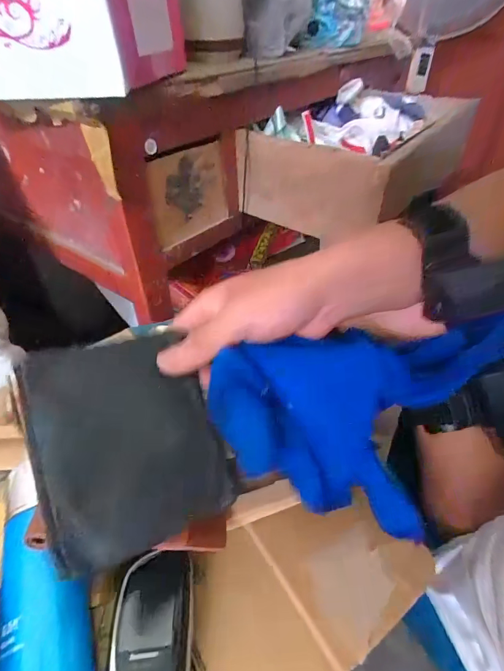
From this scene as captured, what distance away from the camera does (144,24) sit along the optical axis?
1.483ft

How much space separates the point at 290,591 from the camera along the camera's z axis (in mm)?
235

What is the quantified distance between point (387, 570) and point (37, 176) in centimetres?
60.3

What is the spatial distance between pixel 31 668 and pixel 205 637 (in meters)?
0.092

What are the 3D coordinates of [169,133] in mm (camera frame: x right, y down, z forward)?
(-92, -226, 420)

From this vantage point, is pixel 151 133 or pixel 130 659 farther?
pixel 151 133

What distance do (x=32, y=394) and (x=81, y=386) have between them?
0.082ft

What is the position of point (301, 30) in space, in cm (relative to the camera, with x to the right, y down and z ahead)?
(7.4, -46.0, 56.7)

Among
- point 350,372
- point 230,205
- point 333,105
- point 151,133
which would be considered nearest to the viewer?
point 350,372

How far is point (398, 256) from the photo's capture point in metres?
0.258

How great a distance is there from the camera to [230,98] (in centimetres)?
46.7

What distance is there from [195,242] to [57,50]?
26.3 centimetres

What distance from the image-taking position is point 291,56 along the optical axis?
21.23 inches

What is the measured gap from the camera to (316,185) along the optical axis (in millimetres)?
479

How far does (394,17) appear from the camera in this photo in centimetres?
71.3

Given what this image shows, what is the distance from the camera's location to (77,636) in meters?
0.201

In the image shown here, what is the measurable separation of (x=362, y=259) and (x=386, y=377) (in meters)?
0.092

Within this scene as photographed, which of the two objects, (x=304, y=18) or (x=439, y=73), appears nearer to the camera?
(x=304, y=18)

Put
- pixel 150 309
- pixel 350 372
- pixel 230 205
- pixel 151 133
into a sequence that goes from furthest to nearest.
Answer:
pixel 230 205 > pixel 150 309 > pixel 151 133 > pixel 350 372

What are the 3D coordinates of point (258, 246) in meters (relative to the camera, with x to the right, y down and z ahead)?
(0.013, -0.179, 0.754)

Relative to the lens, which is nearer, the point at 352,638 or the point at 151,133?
the point at 352,638

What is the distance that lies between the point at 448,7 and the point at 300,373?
137.6 cm

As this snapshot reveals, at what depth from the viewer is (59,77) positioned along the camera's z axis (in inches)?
12.53
